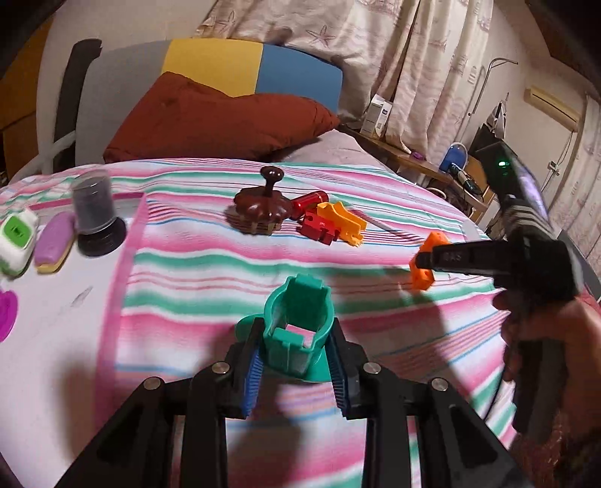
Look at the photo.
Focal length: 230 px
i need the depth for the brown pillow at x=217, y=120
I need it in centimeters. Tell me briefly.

Looks like 38.1 centimetres.

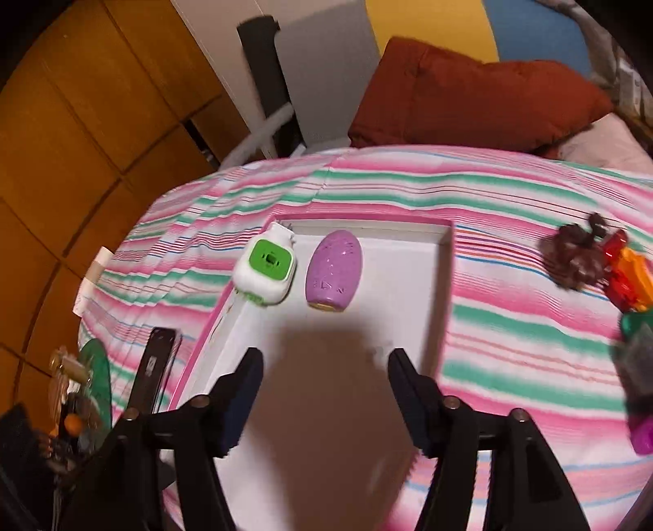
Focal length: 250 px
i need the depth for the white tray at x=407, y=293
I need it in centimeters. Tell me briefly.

Looks like 18.6 centimetres.

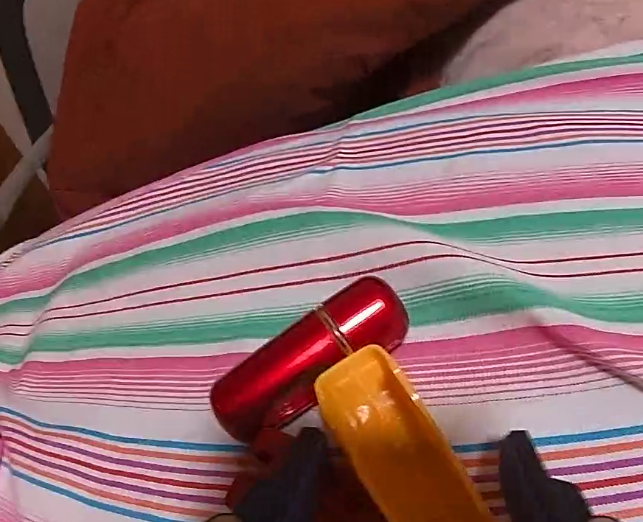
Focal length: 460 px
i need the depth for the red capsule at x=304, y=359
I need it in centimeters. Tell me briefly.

Looks like 13.4 centimetres.

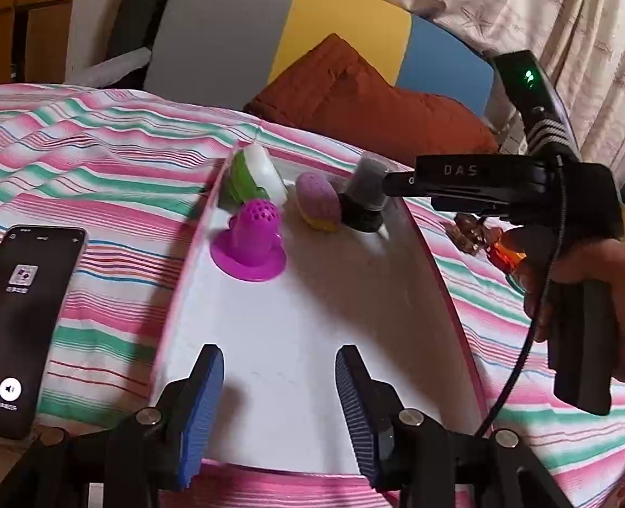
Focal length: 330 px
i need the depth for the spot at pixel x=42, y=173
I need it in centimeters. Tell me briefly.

Looks like 22.8 centimetres.

